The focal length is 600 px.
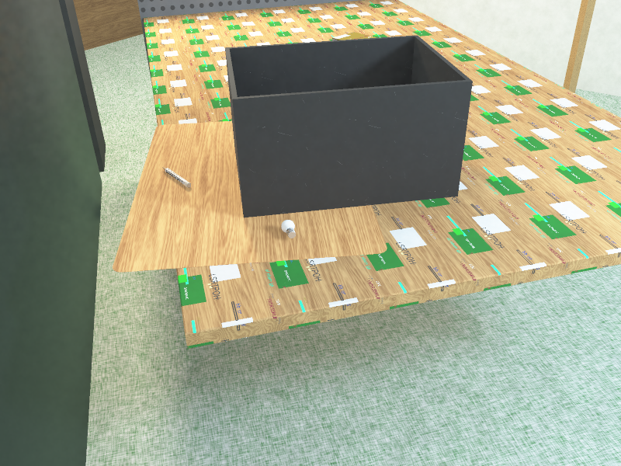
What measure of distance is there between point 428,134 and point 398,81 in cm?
29.3

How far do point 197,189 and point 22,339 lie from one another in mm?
429

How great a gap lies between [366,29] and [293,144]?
1.314 metres

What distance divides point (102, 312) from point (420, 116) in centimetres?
135.8

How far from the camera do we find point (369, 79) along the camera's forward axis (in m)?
1.270

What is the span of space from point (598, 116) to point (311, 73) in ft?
2.344

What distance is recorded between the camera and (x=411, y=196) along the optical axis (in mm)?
1097

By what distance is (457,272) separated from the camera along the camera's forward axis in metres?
0.915

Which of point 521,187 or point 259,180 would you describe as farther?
point 521,187

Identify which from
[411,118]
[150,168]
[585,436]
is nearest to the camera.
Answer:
[411,118]

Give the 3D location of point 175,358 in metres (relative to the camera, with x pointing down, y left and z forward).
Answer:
(0.372, 0.402, 1.769)

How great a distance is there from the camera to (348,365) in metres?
1.730

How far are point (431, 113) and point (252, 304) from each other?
0.447 metres

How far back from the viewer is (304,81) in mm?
1250

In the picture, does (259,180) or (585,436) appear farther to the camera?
(585,436)

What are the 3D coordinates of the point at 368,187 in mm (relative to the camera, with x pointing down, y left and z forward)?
(-82, -104, 1072)

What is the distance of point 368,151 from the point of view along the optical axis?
1034 millimetres

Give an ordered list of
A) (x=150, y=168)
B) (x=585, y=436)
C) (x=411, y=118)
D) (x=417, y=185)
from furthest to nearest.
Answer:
(x=585, y=436) > (x=150, y=168) > (x=417, y=185) > (x=411, y=118)

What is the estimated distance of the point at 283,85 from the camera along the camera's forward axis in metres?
1.247

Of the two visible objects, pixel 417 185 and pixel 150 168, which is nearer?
pixel 417 185

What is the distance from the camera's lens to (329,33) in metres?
2.112

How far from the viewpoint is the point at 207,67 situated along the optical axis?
71.16 inches

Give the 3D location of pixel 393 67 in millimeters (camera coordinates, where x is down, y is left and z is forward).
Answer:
(-350, -177, 1265)
